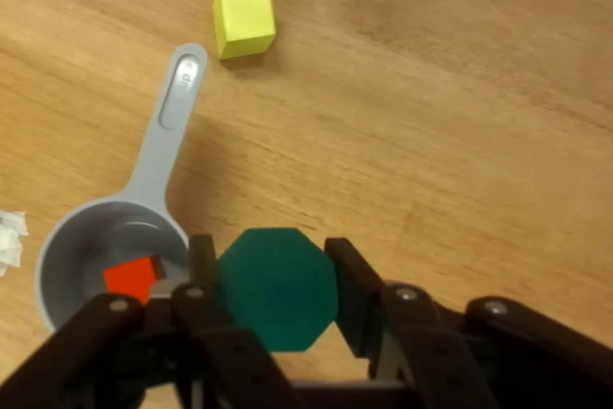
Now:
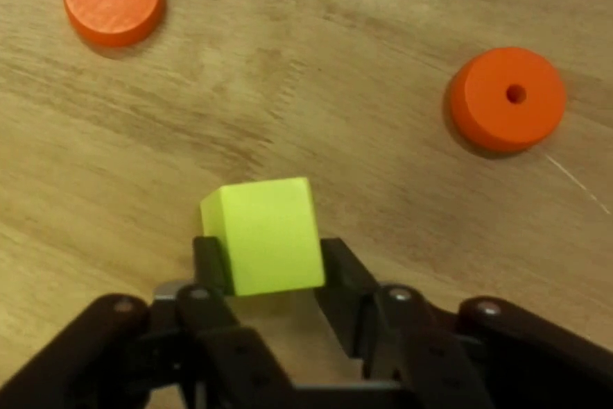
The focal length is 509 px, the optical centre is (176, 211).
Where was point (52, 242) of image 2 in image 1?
[147, 30]
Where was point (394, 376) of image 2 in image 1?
on the gripper
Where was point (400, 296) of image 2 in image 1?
on the gripper
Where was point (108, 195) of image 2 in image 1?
[179, 1]
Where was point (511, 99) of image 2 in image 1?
out of view
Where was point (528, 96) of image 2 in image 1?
out of view
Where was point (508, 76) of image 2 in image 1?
out of view
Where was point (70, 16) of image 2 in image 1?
out of view
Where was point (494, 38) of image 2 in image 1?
out of view
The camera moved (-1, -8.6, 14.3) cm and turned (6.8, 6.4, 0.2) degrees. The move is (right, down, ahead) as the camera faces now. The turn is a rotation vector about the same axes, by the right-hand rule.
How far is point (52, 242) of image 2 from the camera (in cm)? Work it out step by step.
Match in image 1: (147, 30)
Lens distortion: small
Corrected for the turn = (147, 30) rotated by (-6.8, -6.4, -0.2) degrees = (91, 94)
Shift in y = 94 - 242 = -148 px
Pixels from centre = 94 - 211 = -117 px
Depth = (focal length * move down - pixels from centre * move ahead) / shift = (509 * (-8.6) - (-117) * 14.3) / (-148) = (-4377.4 - (-1673.1)) / (-148) = -2704.3 / (-148) = 18.3 cm
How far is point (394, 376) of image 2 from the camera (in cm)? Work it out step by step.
Match in image 1: it moves with the camera, so can't triangulate
Depth by eye ≈ 10.3 cm
